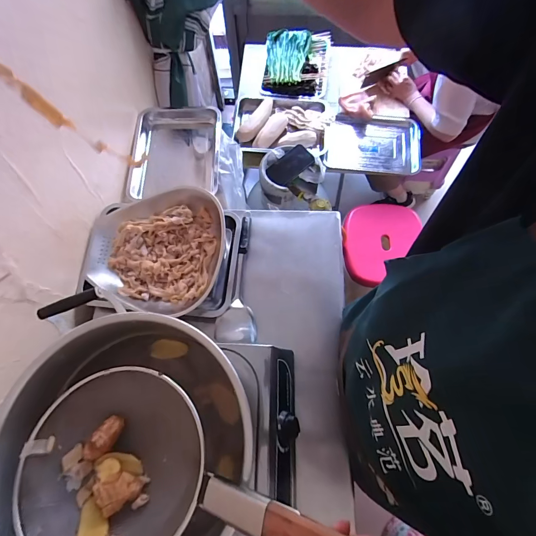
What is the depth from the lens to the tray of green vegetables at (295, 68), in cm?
125.2
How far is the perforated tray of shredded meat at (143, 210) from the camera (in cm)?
73.4
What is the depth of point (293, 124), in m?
1.15
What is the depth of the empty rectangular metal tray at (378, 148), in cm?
118.7
